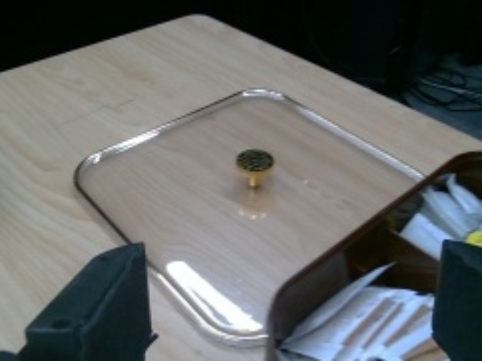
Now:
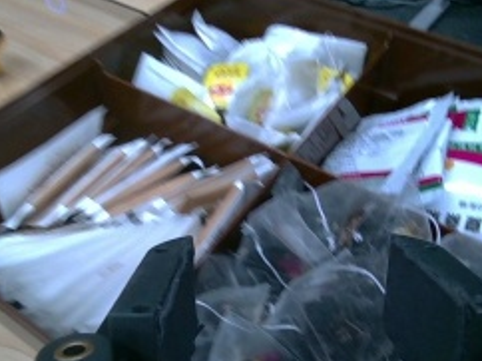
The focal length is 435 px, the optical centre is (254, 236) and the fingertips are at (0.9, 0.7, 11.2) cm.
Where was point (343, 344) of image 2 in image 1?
out of view
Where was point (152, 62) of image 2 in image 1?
[423, 221]
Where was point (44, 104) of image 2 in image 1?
[347, 253]
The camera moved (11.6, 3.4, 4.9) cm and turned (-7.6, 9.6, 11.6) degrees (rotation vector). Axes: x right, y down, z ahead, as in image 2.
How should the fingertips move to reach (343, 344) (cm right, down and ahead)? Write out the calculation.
In image 1: out of view, so can't triangulate
Depth by eye ≈ 15.6 cm
Right of the camera = (x - centre x) * depth / focal length = (343 - 254) * 15.6 / 435 = 3.2 cm
Down from the camera = (y - centre y) * depth / focal length = (344 - 236) * 15.6 / 435 = 3.9 cm
Offset = (right, down, depth) - fingertips = (3.2, 3.9, 15.6) - (0.9, 0.7, 11.2) = (2.3, 3.2, 4.4) cm
Between the fingers? no
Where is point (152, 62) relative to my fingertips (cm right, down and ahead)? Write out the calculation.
In image 1: (423, 221)
Lens distortion: small
Without the rotation = (423, 221) rotated by (7.6, -9.6, -11.6) degrees = (334, 139)
Disparity in x = 334 - 152 = 182 px
Pixels from centre = 334 - 254 = 80 px
Depth = (focal length * move right - pixels from centre * move ahead) / disparity = (435 * 11.6 - 80 * 4.9) / 182 = (5046 - 392) / 182 = 4654 / 182 = 25.6 cm
Right of the camera = (x - centre x) * depth / focal length = (152 - 254) * 25.6 / 435 = -6.0 cm
Down from the camera = (y - centre y) * depth / focal length = (62 - 236) * 25.6 / 435 = -10.2 cm
Offset = (right, down, depth) - fingertips = (-6.0, -10.2, 25.6) - (0.9, 0.7, 11.2) = (-6.9, -10.9, 14.4) cm
Between the fingers? no
